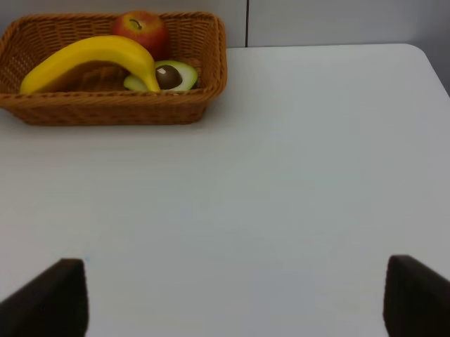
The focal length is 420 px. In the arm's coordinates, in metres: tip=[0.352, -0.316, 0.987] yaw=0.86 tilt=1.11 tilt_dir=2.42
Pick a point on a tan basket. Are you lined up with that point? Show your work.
Tan basket: at (112, 109)
Where the gripper would land if lowered vertically: below the image
Gap right in the image: about -0.124 m
Gap up in the image: about 0.310 m
Image right, in the arm's axes = (cos(yaw), sin(yaw)) = (cos(0.86), sin(0.86)) = (0.652, 0.758)
Image up, in the arm's axes = (-sin(yaw), cos(yaw)) = (-0.758, 0.652)
Move = gap right * image right + gap up * image up = -0.124 * (0.652, 0.758) + 0.310 * (-0.758, 0.652) = (-0.316, 0.108) m
New position = tip + move = (0.352, -0.316) + (-0.316, 0.108) = (0.036, -0.208) m
Length of the move = sqrt((-0.316)^2 + 0.108^2) = 0.334 m
Lined up (within 0.02 m)? 0.334 >= 0.02, so no
